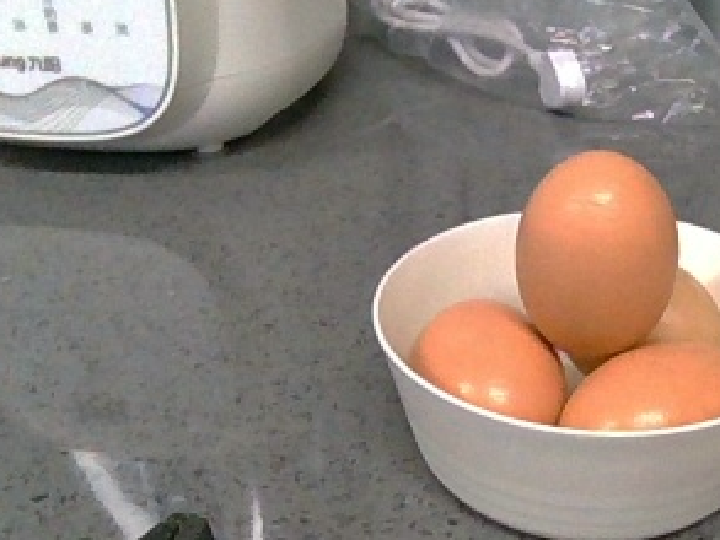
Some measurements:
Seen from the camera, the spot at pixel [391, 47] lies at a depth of 64.4 cm.
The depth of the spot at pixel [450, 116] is 54.6 cm.
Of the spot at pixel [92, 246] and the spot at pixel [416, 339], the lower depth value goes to the spot at pixel [416, 339].
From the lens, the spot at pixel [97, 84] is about 44.7 cm away.
